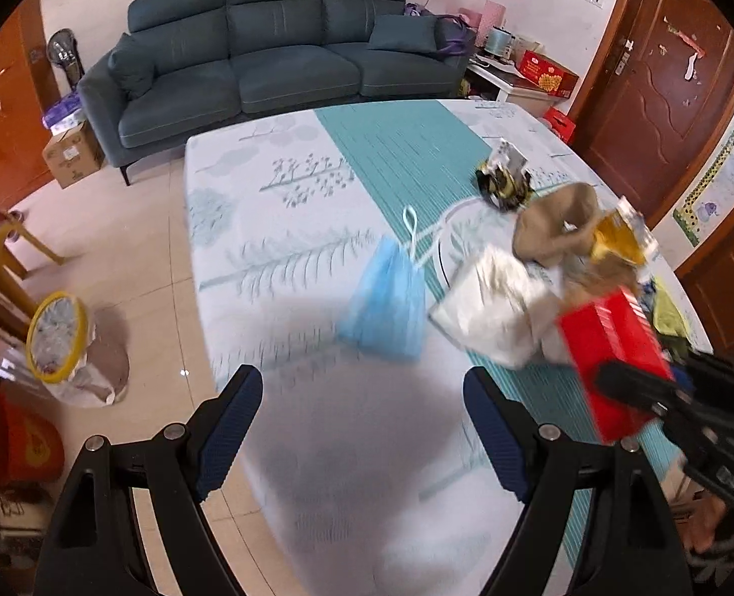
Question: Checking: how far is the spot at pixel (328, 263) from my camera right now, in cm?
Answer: Looks like 26.0 centimeters.

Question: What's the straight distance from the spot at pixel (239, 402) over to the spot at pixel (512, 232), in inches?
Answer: It's about 12.4 inches.

